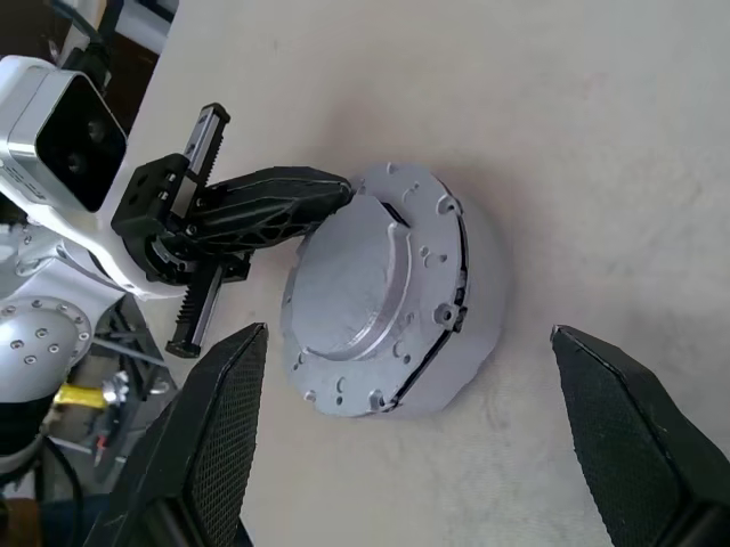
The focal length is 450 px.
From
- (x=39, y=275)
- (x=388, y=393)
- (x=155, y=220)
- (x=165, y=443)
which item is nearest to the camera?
(x=165, y=443)

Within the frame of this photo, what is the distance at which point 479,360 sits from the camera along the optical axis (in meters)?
0.14

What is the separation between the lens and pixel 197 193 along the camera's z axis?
7.65 inches

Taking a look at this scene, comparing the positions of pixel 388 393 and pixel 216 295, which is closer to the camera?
pixel 388 393

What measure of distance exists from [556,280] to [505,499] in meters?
0.07

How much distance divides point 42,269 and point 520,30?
0.840ft

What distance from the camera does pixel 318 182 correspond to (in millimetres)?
168

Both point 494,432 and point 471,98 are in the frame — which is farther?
point 471,98

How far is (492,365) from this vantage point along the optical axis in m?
0.14

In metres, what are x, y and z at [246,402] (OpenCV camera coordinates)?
(-0.021, 0.024, 0.084)

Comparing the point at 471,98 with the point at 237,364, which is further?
the point at 471,98

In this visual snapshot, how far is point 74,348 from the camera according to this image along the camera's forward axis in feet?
0.85

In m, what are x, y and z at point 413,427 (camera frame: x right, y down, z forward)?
(0.019, 0.056, 0.162)

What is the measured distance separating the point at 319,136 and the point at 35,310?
0.18 meters

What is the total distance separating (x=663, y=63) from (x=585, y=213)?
4.7 cm

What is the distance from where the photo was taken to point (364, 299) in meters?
0.14

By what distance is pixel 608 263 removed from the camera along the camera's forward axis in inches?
5.02

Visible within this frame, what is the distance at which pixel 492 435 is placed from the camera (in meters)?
0.14

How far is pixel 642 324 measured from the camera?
11.8 centimetres

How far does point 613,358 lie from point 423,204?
0.254 ft

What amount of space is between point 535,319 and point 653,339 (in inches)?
1.24

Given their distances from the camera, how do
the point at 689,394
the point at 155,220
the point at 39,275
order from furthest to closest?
1. the point at 39,275
2. the point at 155,220
3. the point at 689,394

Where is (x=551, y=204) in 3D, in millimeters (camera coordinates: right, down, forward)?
(61, -22, 143)
